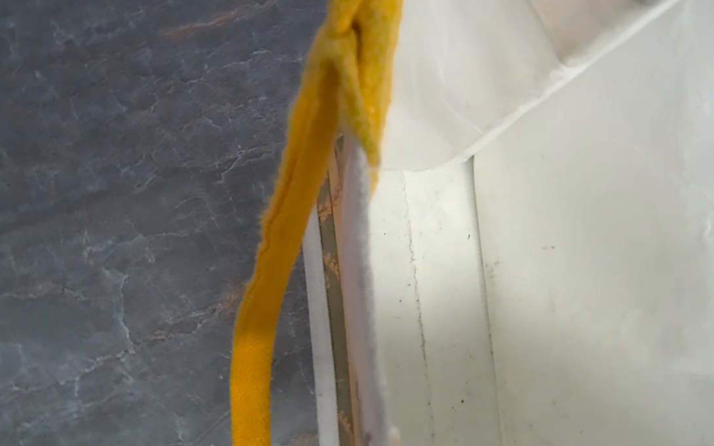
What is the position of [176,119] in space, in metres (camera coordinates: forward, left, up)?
(0.305, 0.117, 0.061)

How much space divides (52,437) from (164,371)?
0.066m

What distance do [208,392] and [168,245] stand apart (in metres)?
0.090

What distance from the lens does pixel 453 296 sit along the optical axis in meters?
0.296

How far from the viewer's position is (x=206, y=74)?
1.035 feet

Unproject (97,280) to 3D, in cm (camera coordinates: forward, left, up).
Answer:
(27.5, 15.6, -3.4)

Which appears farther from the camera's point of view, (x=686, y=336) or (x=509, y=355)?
(x=509, y=355)

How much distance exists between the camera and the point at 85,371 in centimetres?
26.3

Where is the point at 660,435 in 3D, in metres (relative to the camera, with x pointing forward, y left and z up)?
(0.200, -0.152, -0.100)

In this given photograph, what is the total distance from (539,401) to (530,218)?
0.108 metres

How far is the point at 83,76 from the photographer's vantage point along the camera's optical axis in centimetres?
29.9

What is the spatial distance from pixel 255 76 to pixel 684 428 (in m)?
0.320

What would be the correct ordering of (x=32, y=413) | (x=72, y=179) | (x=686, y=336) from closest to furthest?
(x=686, y=336) → (x=32, y=413) → (x=72, y=179)

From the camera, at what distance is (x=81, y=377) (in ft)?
0.858

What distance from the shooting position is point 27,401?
25.4 cm

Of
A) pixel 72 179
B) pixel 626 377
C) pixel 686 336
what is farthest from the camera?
pixel 72 179

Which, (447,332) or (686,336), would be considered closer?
(686,336)

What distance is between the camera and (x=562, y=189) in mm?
237

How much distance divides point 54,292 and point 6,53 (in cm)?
13.9

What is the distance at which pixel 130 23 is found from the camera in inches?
12.28

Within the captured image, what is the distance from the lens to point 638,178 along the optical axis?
0.636ft

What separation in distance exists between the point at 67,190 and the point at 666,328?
34.0 cm

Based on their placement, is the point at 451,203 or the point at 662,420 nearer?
the point at 662,420
